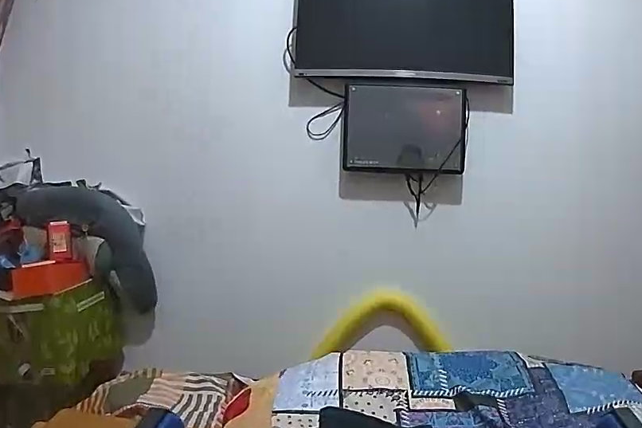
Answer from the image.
Going by the image alone, is the heaped green basket at (38,335) on the right or the left of the smaller screen?
left
in this photo, which way does the wall-mounted TV have to slide to end up at the heaped green basket at (38,335): right or left?
left
Is the smaller screen small enough across to fit between gripper fingers set to 7 inches? Return a boolean.
false
